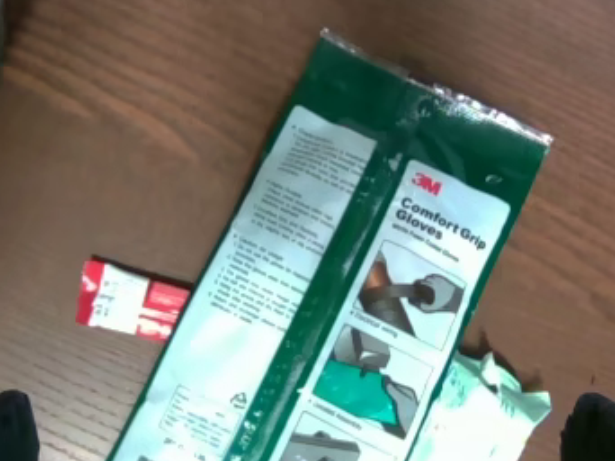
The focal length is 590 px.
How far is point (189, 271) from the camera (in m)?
0.314
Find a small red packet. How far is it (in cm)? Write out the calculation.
Position in the image: (130, 301)
Endpoints: (81, 289), (179, 314)
Size in pixels = sqrt((179 - 81)^2 + (314 - 289)^2) = 101 px
Real size: about 5.2 cm
Distance from the camera = focal length * real size / size in pixels = 590 * 5.2 / 101 = 30.4 cm
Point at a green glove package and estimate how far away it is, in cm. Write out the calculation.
Position in the image: (261, 454)
Endpoints: (199, 283), (439, 403)
Size in pixels = sqrt((439 - 199)^2 + (403 - 283)^2) = 268 px
Real size: about 13.4 cm
Distance from the camera = focal length * real size / size in pixels = 590 * 13.4 / 268 = 29.5 cm
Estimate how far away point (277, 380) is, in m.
0.289
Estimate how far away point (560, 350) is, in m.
0.335
